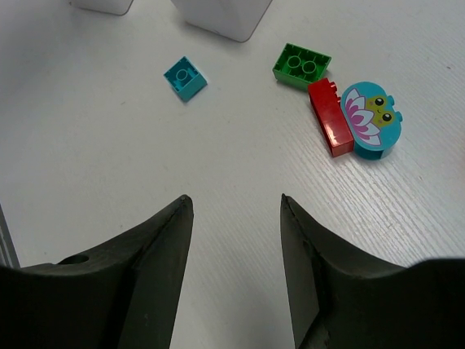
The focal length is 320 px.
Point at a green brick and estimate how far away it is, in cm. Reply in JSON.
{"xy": [300, 67], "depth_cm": 30.7}
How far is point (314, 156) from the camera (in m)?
0.30
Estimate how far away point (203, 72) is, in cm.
35.8
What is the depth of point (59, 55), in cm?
43.0
